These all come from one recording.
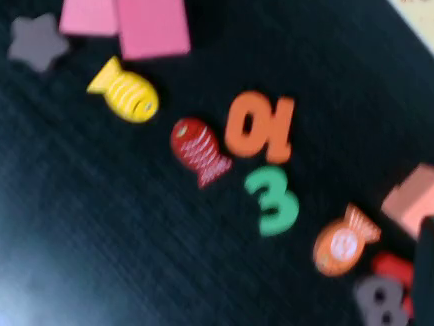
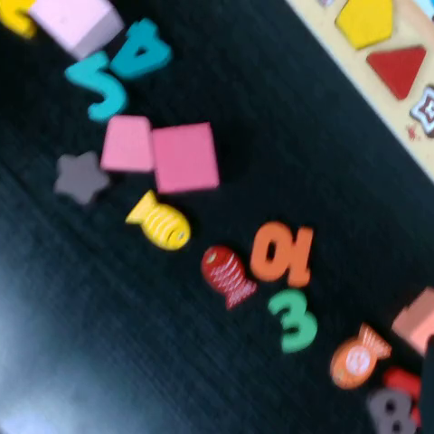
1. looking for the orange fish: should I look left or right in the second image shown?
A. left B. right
B. right
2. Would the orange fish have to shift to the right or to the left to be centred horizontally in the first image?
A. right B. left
B. left
